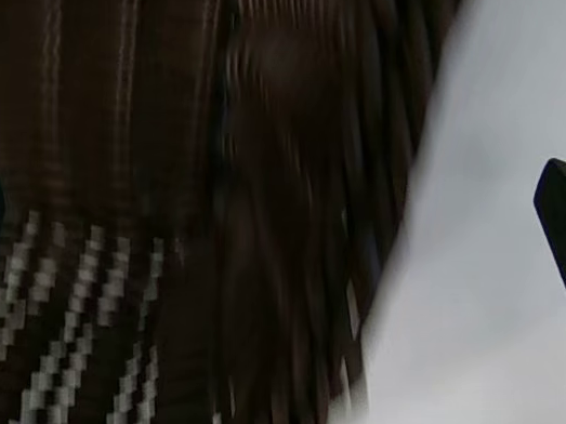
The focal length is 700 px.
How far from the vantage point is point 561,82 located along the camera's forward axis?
240 millimetres

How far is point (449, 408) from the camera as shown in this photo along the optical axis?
0.287 meters

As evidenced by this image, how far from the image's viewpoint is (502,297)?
27.0cm

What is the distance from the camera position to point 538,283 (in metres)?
0.267

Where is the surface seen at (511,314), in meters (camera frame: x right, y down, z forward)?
(0.084, 0.038, 0.272)

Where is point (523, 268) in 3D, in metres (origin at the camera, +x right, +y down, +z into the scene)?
(0.086, 0.021, 0.265)

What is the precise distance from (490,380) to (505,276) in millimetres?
45

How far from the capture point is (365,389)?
0.938 ft

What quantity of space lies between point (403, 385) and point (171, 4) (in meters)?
0.172

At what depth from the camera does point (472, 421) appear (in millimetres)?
289

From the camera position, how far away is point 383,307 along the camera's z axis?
27.1 cm

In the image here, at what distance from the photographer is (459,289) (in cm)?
26.8

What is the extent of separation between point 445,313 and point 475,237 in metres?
0.032

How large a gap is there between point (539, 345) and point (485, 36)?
0.392 feet

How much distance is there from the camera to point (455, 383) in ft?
0.929

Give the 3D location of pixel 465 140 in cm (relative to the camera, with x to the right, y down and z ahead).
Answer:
(6.1, -2.5, 24.7)

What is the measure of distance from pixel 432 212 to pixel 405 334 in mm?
51
